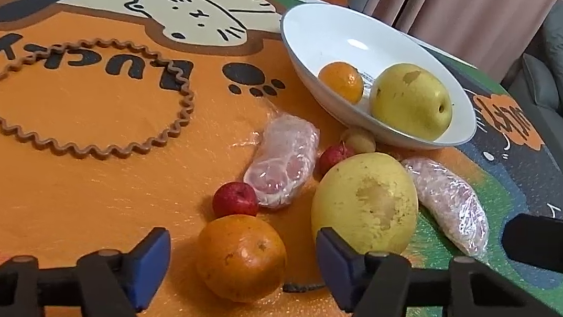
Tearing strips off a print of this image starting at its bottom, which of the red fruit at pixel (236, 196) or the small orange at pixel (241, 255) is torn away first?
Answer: The small orange.
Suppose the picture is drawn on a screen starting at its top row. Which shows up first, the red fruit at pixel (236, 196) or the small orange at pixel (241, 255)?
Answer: The red fruit.
